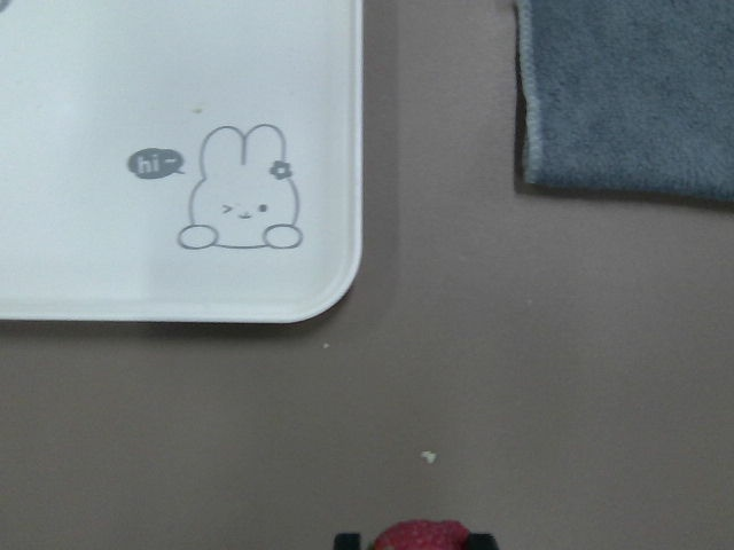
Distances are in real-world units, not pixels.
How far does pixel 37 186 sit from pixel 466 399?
0.235 meters

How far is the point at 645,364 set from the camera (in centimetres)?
23.3

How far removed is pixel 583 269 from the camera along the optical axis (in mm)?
242

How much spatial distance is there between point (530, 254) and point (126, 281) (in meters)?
0.192

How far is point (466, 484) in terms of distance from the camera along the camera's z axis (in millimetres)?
230

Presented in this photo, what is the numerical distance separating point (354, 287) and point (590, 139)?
0.125 meters

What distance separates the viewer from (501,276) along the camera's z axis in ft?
0.800

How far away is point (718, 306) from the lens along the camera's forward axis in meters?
0.235

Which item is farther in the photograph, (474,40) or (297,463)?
(474,40)

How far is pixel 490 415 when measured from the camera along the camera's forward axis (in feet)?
0.769

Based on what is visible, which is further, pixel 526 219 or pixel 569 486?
pixel 526 219

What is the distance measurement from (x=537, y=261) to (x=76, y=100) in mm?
246

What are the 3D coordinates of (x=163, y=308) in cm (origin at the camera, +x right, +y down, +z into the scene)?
(-9.5, 1.6, 24.6)

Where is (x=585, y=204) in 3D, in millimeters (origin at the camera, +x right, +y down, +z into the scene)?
(101, -32, 247)

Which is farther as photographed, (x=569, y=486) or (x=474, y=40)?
(x=474, y=40)

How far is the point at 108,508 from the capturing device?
9.42 inches

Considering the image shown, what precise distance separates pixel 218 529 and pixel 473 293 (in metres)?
0.155

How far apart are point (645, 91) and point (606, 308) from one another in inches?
4.03

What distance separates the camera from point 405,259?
0.814 ft

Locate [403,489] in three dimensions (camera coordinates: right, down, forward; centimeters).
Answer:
(1.5, 9.5, 23.2)

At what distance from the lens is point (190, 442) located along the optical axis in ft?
0.792
